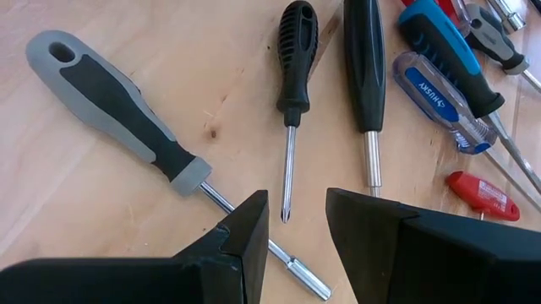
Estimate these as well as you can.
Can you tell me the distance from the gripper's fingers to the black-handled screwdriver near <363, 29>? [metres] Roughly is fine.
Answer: I estimate 0.16 m.
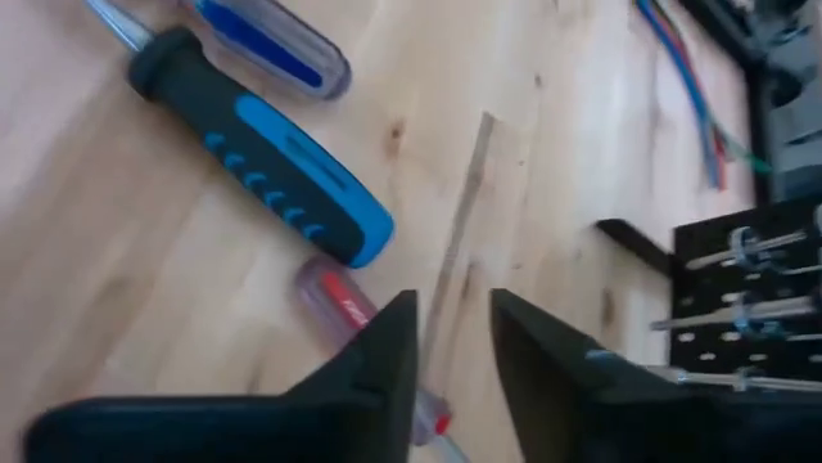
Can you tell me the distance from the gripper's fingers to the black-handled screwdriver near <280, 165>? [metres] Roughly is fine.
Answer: I estimate 0.09 m.
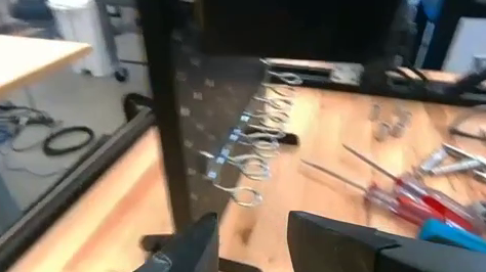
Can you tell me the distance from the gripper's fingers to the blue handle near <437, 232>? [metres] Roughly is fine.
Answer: I estimate 0.32 m.
